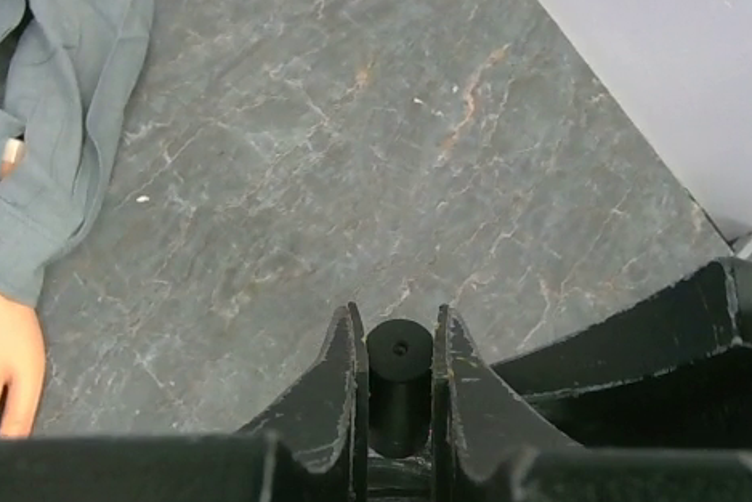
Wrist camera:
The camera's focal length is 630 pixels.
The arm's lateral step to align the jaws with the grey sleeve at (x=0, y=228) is 0.252 metres left.
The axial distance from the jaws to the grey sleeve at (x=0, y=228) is 0.171 metres.
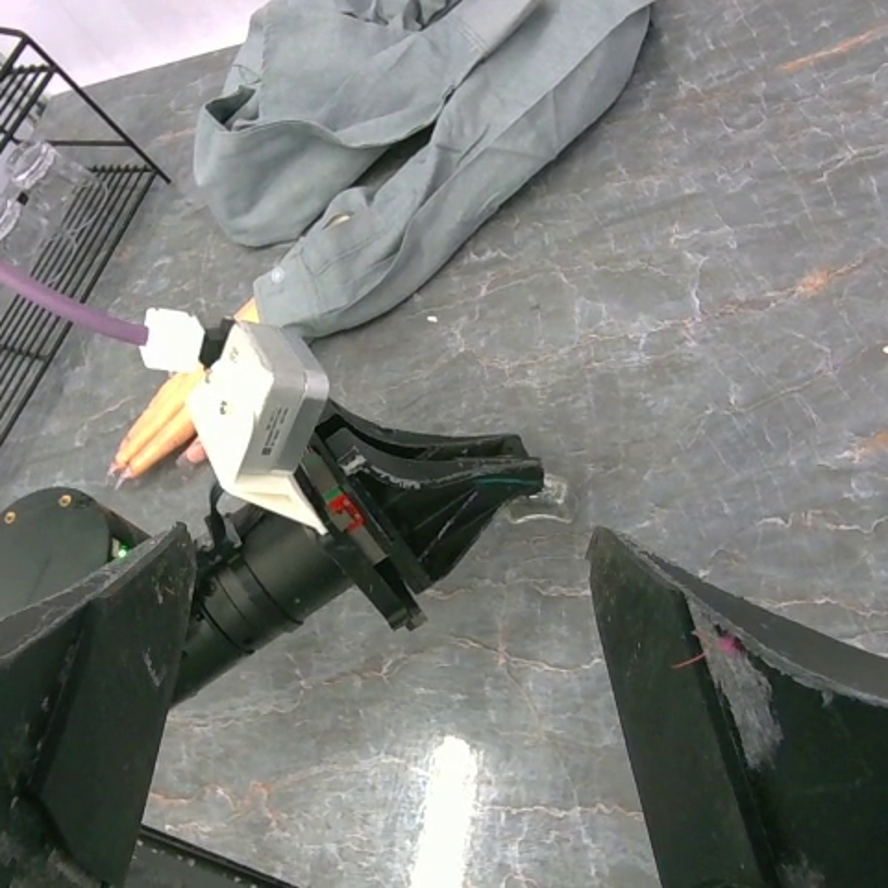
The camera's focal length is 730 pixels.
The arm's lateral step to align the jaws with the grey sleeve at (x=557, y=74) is 0.108 metres right.
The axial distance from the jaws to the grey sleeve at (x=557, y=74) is 0.408 metres.
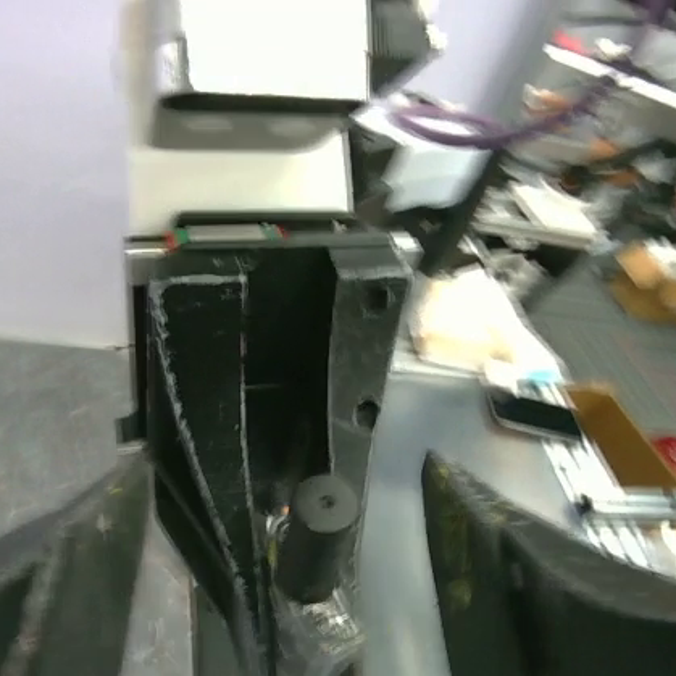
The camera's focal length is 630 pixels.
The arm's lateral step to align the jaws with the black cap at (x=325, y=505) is 0.008 metres right.
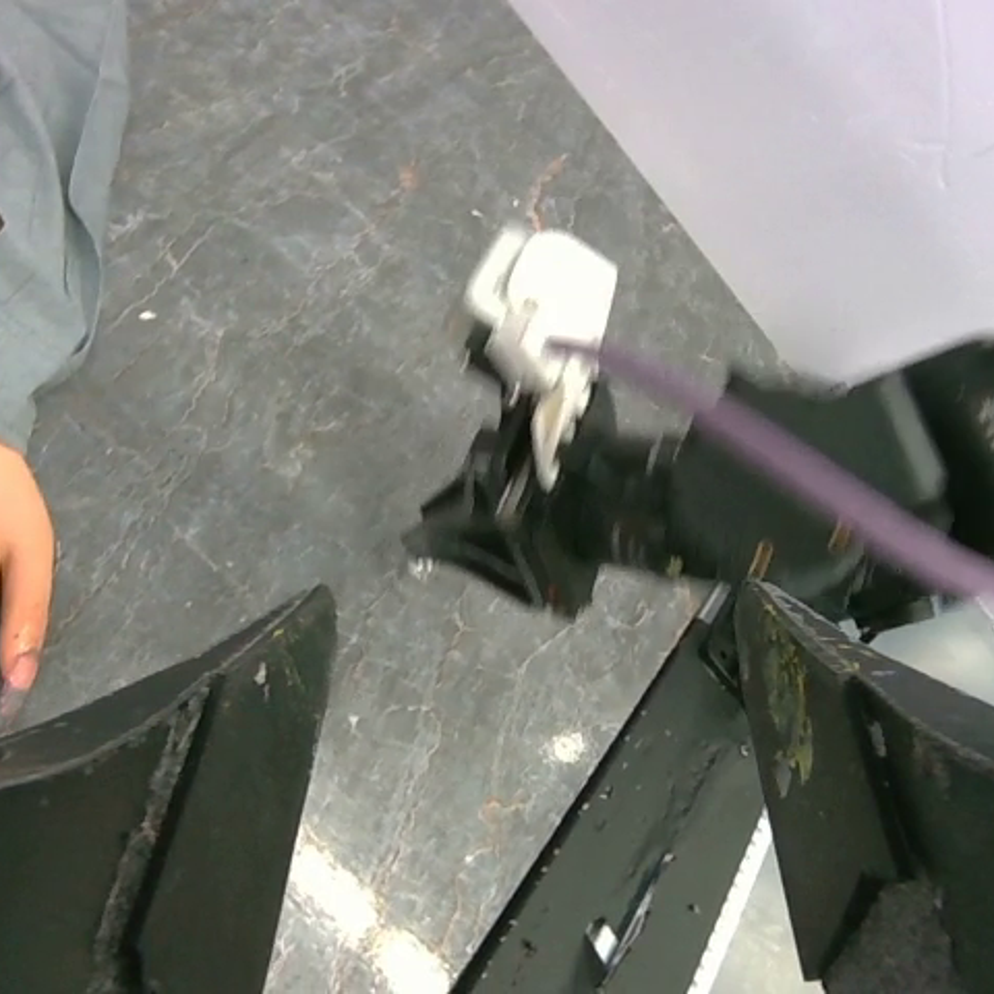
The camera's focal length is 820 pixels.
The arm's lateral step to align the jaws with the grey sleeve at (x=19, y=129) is 0.239 metres left.
